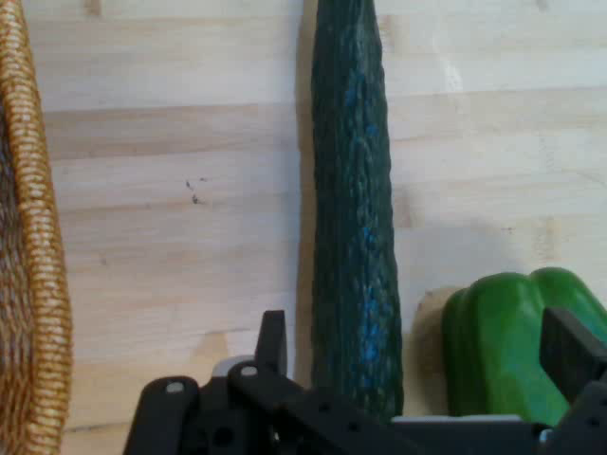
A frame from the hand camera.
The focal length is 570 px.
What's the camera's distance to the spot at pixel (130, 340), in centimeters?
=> 25 centimeters
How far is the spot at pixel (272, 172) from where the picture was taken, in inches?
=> 11 inches
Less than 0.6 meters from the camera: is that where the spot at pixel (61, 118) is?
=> Yes
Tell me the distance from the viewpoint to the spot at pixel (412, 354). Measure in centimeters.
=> 27 centimeters
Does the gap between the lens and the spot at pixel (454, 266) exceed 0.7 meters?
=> No
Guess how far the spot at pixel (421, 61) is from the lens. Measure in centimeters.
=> 32 centimeters
